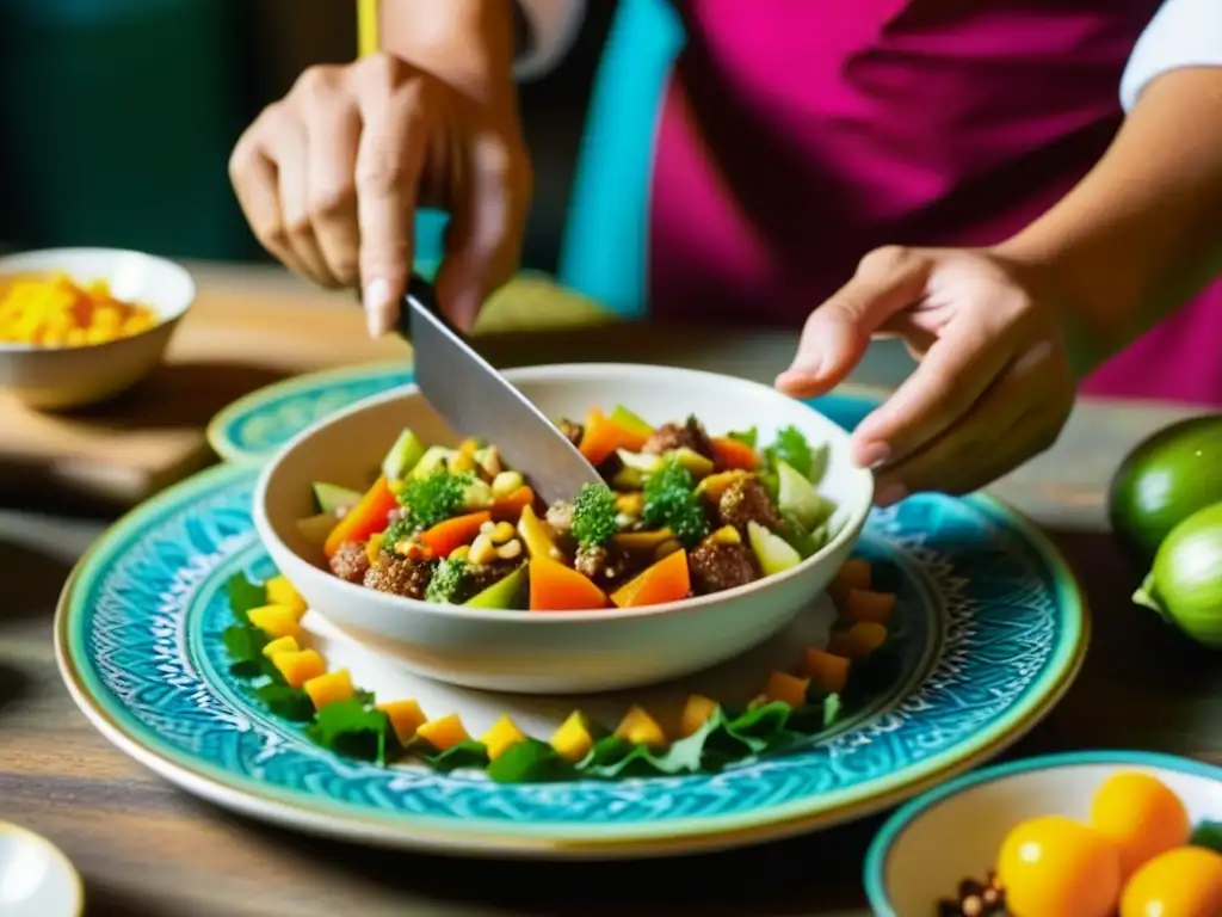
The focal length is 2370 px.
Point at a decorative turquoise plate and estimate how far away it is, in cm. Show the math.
Pixel: (856, 770)
Endpoints: (71, 690), (1068, 682)
Size in the image = √((1068 − 71)² + (690 − 682)²) = 997 px
True size ≈ 31.9 cm
Distance from the camera = focal length × true size / size in the image = 2370 × 31.9 / 997 = 75.8 cm
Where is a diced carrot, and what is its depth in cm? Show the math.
Pixel: (656, 583)
Endpoints: (615, 603), (687, 568)
Size in the image = √((687 − 615)² + (603 − 568)²) = 80 px
True size ≈ 2.6 cm
Distance from the camera = focal length × true size / size in the image = 2370 × 2.6 / 80 = 77.0 cm
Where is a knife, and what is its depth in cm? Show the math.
Pixel: (487, 401)
Endpoints: (401, 311), (574, 497)
Size in the image = √((574 − 401)² + (497 − 311)²) = 254 px
True size ≈ 9.3 cm
Distance from the camera = focal length × true size / size in the image = 2370 × 9.3 / 254 = 86.8 cm
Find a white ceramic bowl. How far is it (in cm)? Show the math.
Pixel: (557, 633)
Endpoints: (269, 551), (861, 525)
Size in the image = √((861 − 269)² + (551 − 525)²) = 593 px
True size ≈ 18.9 cm
Distance from the camera = focal length × true size / size in the image = 2370 × 18.9 / 593 = 75.5 cm
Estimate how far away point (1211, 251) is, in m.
0.977
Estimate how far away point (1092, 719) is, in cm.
78.1
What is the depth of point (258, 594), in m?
0.830
